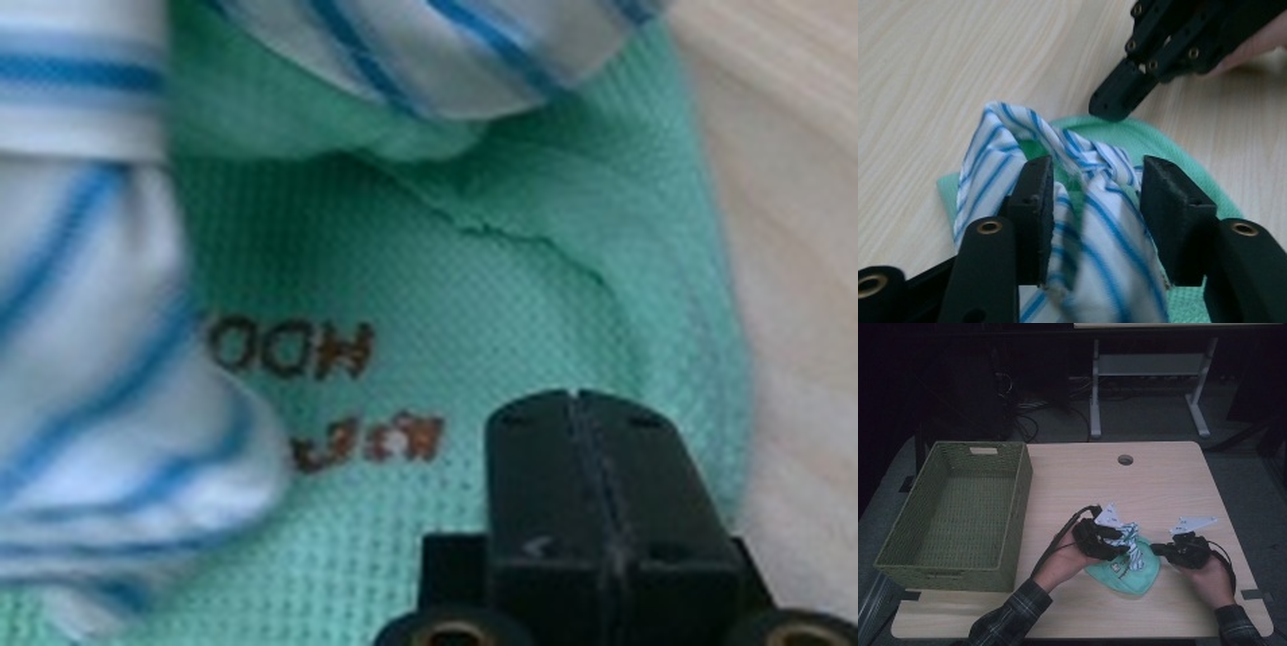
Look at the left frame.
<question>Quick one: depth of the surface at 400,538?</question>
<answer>11.5 cm</answer>
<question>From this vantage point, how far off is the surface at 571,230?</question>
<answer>14.9 cm</answer>
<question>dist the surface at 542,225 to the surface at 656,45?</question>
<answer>3.9 cm</answer>
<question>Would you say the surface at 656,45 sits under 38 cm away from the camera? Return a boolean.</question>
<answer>true</answer>
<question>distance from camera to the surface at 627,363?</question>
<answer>13.1 cm</answer>
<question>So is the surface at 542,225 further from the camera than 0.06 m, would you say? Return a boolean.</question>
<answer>true</answer>
